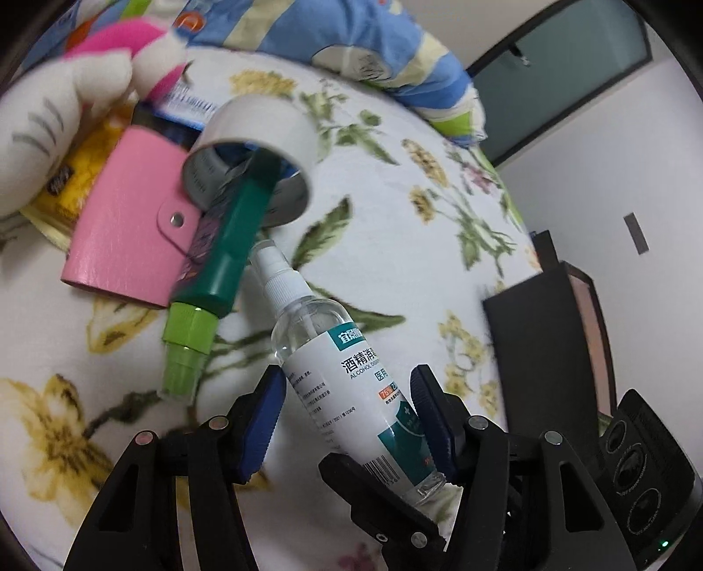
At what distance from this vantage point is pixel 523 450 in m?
0.063

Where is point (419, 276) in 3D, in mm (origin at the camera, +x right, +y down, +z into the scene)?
(64, -21, 241)

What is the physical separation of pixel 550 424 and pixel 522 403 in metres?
0.043

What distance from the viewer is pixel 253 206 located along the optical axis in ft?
0.441

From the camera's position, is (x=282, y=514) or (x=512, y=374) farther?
(x=512, y=374)

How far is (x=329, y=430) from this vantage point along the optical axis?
98 mm

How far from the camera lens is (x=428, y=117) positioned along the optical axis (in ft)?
1.361

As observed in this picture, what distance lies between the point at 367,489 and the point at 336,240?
16.9 centimetres

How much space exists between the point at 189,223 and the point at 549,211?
6.568 feet

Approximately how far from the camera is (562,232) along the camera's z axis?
52.79 inches

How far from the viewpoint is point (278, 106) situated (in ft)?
0.386

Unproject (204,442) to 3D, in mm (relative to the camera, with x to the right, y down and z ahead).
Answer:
(-44, 43, 64)

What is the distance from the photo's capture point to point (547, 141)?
4.205 ft

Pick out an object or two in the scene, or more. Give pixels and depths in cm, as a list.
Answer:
- tape roll [260,141]: 11.0 cm
- floral blanket [396,220]: 25.3 cm
- dark box [541,343]: 22.5 cm
- pink wallet [128,224]: 10.5 cm
- green bottle [233,255]: 12.3 cm

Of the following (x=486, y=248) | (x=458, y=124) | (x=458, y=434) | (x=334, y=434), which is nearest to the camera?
(x=458, y=434)

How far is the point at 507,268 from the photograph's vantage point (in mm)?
358

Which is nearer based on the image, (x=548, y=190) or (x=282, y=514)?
(x=282, y=514)

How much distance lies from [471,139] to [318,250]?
0.480 m
